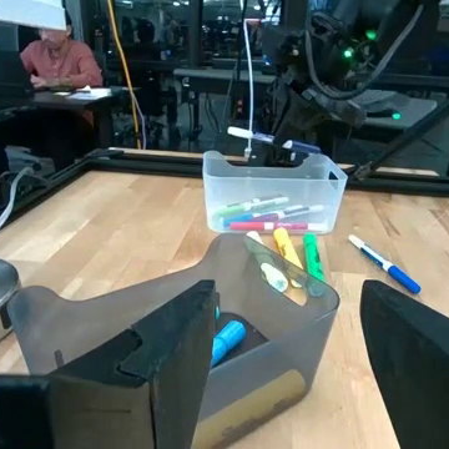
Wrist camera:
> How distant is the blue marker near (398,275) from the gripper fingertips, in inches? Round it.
15 inches.
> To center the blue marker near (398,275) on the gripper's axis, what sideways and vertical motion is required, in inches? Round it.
Right 6 inches and down 6 inches.
